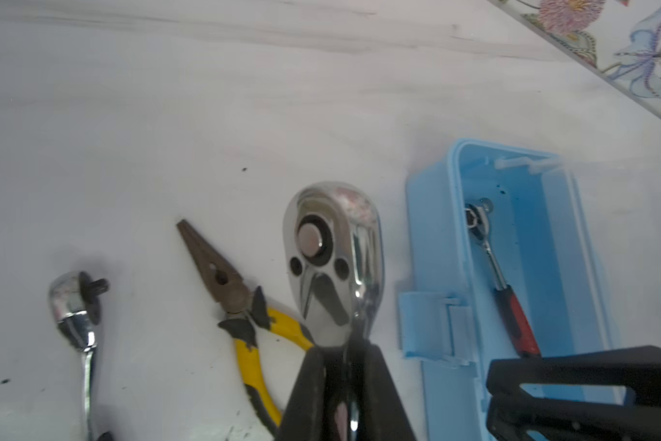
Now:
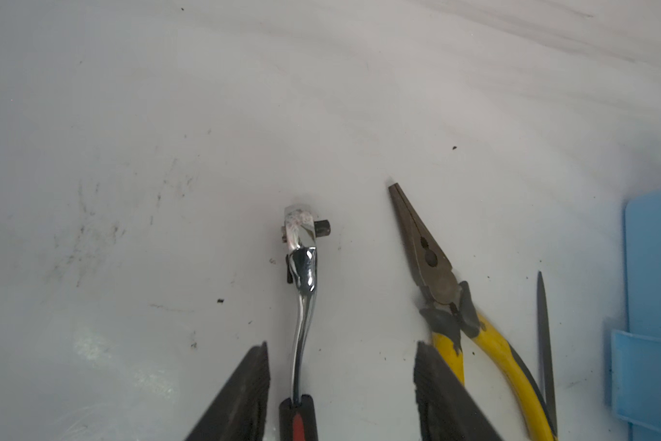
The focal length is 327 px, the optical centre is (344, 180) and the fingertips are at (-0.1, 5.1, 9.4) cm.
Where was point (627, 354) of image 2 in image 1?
[408, 309]
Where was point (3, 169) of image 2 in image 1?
out of view
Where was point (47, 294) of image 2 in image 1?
out of view
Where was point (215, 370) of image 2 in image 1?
out of view
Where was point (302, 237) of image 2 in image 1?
[72, 303]
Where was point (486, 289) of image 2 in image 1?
[284, 285]
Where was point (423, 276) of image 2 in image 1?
[215, 295]
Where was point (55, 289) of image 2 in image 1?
out of view
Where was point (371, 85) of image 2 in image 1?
[149, 130]
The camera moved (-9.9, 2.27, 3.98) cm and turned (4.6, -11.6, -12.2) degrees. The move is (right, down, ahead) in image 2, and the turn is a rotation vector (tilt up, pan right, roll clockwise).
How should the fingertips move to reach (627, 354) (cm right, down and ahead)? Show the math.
Same point in image 1: (408, 309)
Lens distortion: small
Without the rotation = (408, 309) rotated by (-4.6, 11.6, 12.2) degrees = (449, 368)
Parallax in x = 449 − 627 = -178 px
Pixels from centre = 449 − 344 = 105 px
Depth = (focal length × move right − pixels from centre × move ahead) / parallax = (327 × (-9.9) − 105 × 3.98) / (-178) = (-3237.3 − 417.9) / (-178) = -3655.2 / (-178) = 20.5 cm
Right of the camera ≈ 17.8 cm
Down from the camera ≈ 10.2 cm
From the fingertips = (right, down, depth) − fingertips = (17.8, 10.2, 20.5) − (-0.1, 5.1, 9.4) = (17.9, 5.1, 11.1) cm
If I closed now, would that point be between the fingertips? no
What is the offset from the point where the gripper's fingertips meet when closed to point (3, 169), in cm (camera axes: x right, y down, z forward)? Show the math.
Same point in image 1: out of view, so can't triangulate
Depth ≈ 14.7 cm
Right of the camera = (x − centre x) × depth / focal length = (3 − 344) × 14.7 / 327 = -15.3 cm
Down from the camera = (y − centre y) × depth / focal length = (169 − 180) × 14.7 / 327 = -0.5 cm
From the fingertips = (right, down, depth) − fingertips = (-15.3, -0.5, 14.7) − (-0.1, 5.1, 9.4) = (-15.2, -5.6, 5.3) cm
If I closed now, would that point be between the fingertips? no
